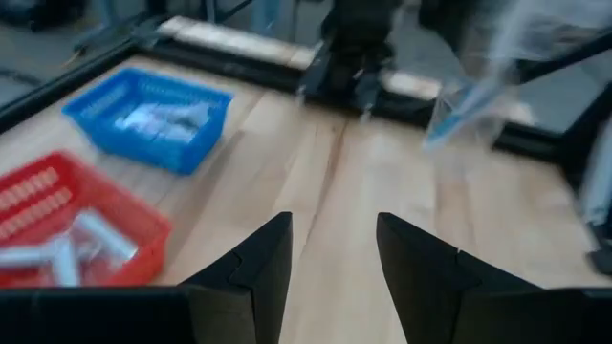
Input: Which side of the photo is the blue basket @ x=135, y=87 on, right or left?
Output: left
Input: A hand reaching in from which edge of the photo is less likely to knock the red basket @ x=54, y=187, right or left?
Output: right
